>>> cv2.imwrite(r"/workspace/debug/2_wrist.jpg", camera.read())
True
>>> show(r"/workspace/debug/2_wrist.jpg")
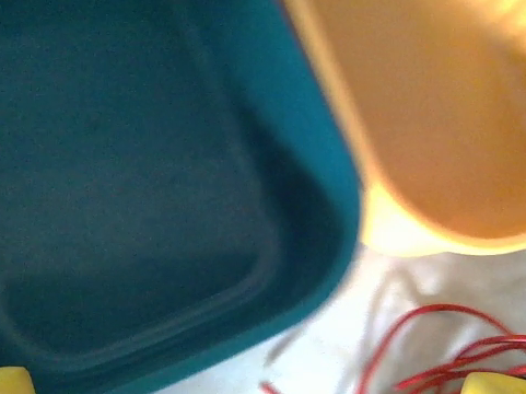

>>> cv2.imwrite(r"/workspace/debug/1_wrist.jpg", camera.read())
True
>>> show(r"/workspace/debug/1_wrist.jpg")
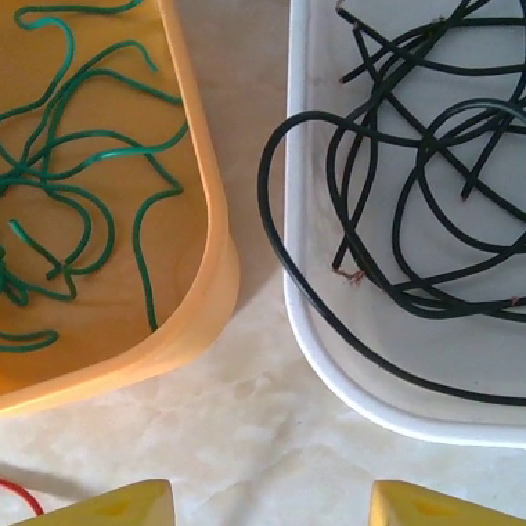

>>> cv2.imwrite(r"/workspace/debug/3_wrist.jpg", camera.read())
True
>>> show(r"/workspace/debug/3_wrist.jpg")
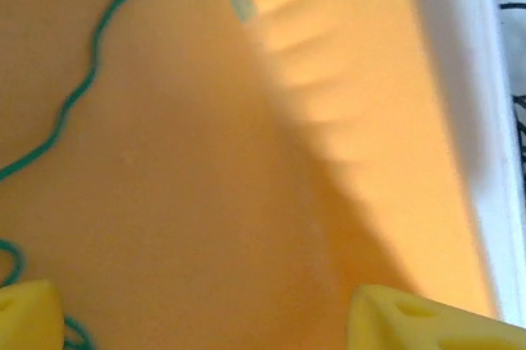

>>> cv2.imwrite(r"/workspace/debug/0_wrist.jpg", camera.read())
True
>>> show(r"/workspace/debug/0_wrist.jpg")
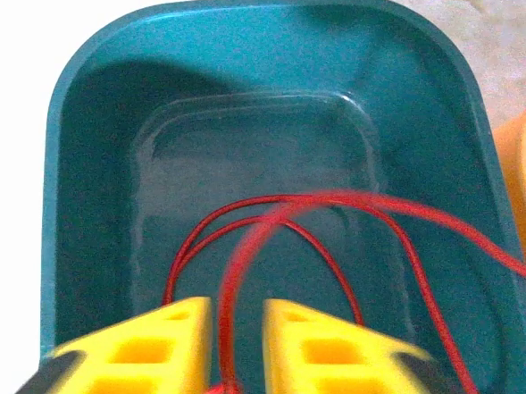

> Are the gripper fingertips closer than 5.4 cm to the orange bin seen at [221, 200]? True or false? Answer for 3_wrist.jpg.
false
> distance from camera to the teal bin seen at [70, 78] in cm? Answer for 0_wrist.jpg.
13.1 cm
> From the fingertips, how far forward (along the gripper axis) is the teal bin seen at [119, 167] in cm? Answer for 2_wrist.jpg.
12.9 cm
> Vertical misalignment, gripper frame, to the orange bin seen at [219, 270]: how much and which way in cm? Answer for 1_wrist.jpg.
up by 0.5 cm
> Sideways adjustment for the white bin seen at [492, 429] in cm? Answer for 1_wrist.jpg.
right by 5.9 cm
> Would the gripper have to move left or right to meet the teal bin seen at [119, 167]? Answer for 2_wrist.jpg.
left
